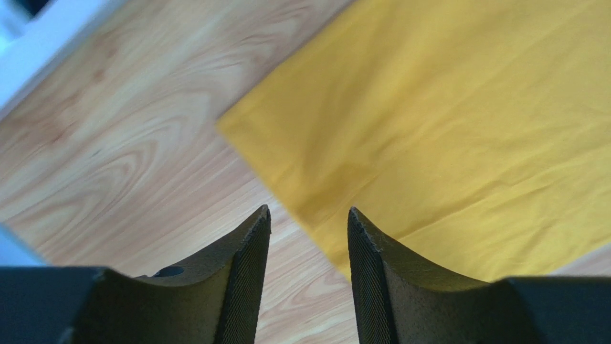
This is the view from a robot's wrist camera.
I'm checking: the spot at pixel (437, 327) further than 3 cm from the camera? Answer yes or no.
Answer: Yes.
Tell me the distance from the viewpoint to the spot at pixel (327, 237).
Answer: 29.6 cm.
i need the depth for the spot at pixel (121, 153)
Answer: 26.8 cm.
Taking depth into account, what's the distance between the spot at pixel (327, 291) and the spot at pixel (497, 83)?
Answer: 24.4 cm.
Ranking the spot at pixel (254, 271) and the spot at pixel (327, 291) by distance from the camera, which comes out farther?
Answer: The spot at pixel (327, 291).
